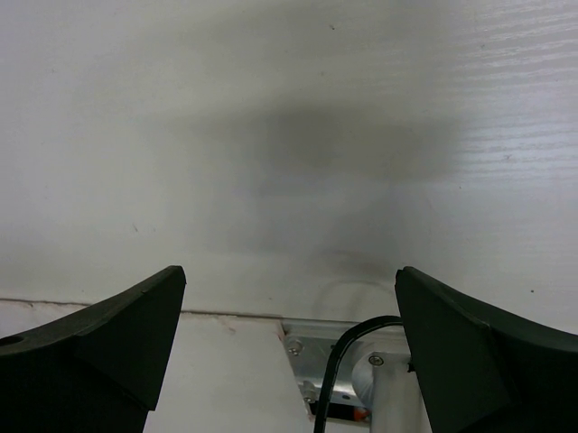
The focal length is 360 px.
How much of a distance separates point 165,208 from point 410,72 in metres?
0.177

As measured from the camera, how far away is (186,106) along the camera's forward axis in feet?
0.663

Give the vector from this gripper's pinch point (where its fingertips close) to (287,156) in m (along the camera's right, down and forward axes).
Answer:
(-0.002, -0.058, 0.051)

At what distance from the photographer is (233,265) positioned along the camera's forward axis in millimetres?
256

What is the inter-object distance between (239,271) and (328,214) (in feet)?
0.279

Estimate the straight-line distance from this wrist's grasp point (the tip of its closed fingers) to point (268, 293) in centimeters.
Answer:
11.7

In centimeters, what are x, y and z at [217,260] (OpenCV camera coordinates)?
(-5.7, 2.8, 25.8)

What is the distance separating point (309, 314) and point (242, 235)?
0.077m

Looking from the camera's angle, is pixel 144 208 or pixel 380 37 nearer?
pixel 380 37

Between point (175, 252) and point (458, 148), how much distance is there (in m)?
0.202

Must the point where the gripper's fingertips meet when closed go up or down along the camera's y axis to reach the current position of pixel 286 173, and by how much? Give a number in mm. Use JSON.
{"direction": "up", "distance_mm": 49}

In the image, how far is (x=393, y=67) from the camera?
0.161m

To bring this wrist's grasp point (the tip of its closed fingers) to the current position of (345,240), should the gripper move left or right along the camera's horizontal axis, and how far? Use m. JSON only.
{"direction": "right", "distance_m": 0.033}

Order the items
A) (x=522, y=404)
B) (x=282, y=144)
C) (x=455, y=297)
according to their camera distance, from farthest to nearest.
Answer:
(x=282, y=144), (x=455, y=297), (x=522, y=404)

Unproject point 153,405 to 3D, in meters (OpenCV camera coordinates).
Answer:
(-0.047, 0.061, 0.117)

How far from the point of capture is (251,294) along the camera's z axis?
0.266 m

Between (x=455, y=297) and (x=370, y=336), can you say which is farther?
(x=370, y=336)

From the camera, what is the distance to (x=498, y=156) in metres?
0.168

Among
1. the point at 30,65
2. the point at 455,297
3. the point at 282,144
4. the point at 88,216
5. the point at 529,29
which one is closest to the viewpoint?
the point at 455,297

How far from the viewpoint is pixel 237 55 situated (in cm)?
17.9

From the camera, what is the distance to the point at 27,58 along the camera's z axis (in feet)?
0.708

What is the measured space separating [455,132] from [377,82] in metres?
0.044

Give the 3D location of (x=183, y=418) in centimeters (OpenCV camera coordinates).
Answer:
(-12.6, 22.2, 39.5)

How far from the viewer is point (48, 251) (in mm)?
313

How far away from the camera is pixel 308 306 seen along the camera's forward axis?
255 millimetres

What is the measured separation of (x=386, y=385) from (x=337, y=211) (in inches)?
4.57

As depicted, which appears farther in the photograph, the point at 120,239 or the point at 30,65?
the point at 120,239
